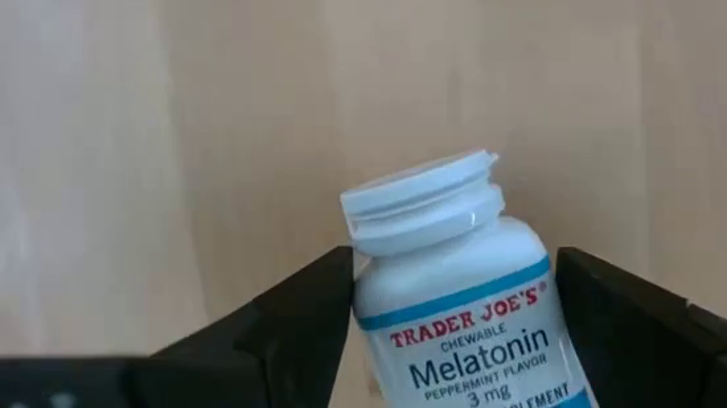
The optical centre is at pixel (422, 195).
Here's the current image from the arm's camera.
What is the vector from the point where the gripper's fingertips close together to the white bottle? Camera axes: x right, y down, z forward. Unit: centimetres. [-0.4, 0.5, -2.1]
